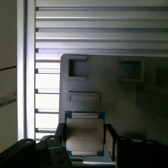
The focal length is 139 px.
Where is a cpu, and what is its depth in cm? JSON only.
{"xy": [84, 132], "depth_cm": 15.5}
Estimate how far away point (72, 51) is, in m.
0.27
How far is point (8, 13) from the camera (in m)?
1.07
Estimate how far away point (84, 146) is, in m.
0.15
